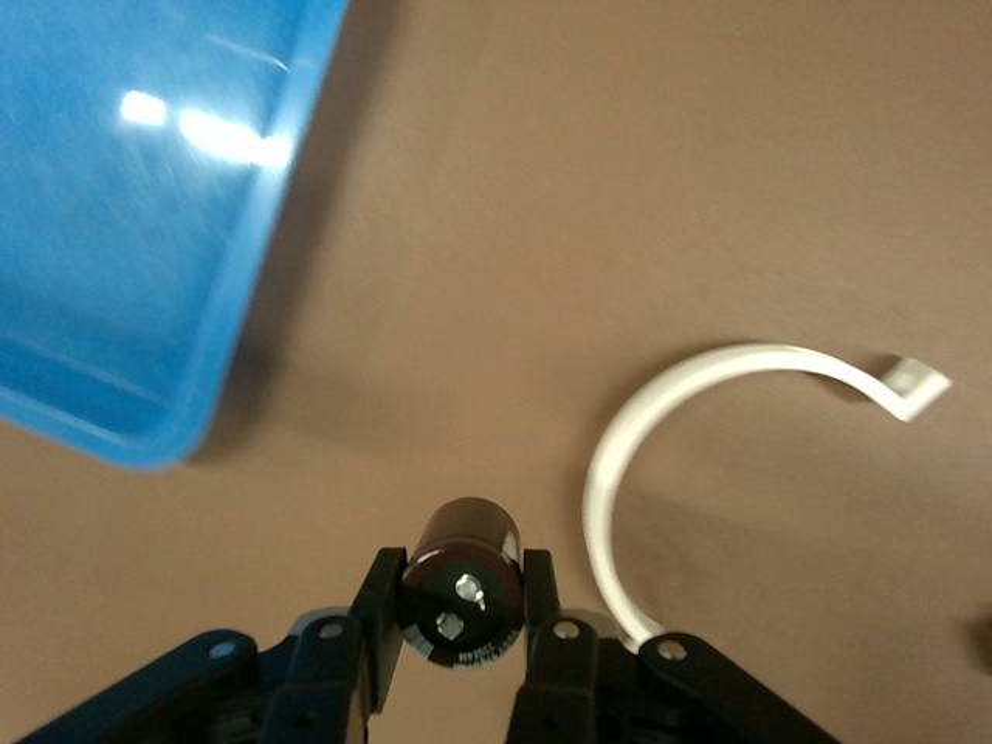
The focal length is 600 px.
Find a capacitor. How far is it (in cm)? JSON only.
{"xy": [459, 611], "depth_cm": 14.4}
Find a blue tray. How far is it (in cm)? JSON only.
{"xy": [157, 115], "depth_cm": 27.4}
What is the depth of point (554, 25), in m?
0.260
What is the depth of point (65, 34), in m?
0.271
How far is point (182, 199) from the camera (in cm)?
27.9
